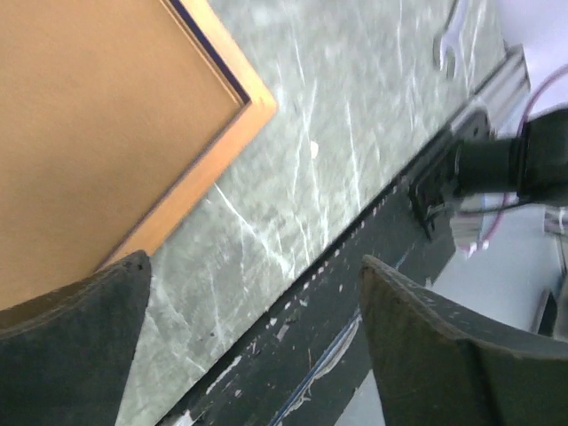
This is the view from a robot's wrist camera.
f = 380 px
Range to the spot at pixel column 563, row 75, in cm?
57.9

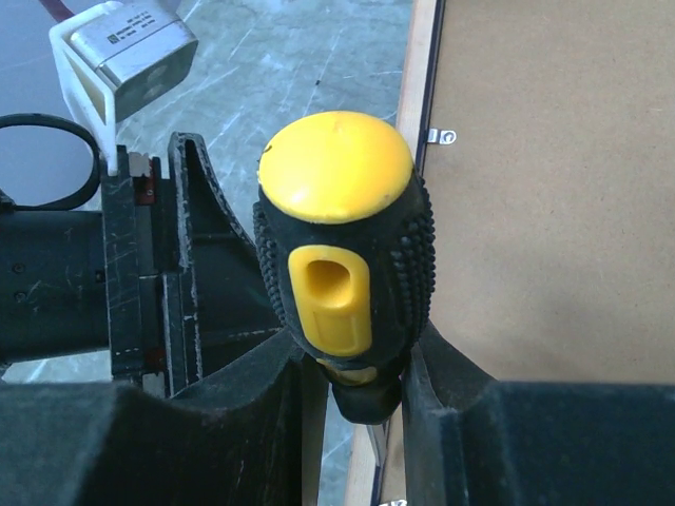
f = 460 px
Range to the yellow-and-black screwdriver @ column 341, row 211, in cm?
6.2

